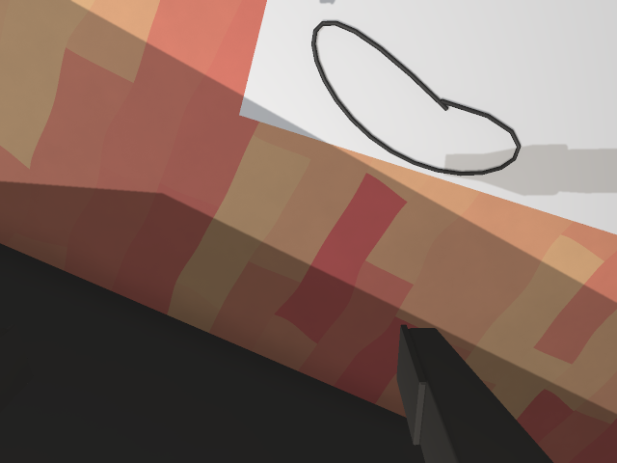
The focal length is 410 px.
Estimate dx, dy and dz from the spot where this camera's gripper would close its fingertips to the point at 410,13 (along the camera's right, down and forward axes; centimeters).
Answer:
(10.9, -21.0, 23.1)

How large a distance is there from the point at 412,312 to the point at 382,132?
0.194 m

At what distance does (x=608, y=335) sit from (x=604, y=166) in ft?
0.645

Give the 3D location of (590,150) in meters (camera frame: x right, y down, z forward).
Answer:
(0.262, -0.075, 0.378)

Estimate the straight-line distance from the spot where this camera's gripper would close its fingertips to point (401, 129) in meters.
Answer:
0.311

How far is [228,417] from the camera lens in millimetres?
359

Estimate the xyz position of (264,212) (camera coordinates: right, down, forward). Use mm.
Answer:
(-43, -18, 395)

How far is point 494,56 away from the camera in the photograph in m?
0.348

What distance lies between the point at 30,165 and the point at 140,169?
10.0 centimetres

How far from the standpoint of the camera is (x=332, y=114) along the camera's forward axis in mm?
363

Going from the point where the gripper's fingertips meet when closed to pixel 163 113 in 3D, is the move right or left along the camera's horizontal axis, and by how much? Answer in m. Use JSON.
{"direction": "left", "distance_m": 0.103}

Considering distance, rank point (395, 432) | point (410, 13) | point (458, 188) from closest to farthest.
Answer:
1. point (410, 13)
2. point (458, 188)
3. point (395, 432)

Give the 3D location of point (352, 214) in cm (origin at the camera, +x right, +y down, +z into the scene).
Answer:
(4.3, -1.6, 39.7)

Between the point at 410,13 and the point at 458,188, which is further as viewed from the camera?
the point at 458,188

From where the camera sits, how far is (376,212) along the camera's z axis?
1.302 ft

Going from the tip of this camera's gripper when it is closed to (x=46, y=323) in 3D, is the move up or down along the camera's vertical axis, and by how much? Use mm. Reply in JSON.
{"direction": "down", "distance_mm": 48}

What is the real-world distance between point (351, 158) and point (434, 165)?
0.256 ft

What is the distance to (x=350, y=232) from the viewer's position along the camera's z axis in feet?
1.326

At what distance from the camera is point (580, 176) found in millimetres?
387

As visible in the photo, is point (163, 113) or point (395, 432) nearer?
point (163, 113)

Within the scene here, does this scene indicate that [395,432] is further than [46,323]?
Yes

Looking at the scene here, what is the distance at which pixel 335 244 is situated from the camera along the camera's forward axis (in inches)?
16.07

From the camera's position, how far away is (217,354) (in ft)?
1.378

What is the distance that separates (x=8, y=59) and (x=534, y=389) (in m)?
0.629

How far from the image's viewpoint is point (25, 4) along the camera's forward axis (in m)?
0.329

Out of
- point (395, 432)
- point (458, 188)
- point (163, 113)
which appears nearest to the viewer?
point (163, 113)

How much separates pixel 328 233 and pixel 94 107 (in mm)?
240
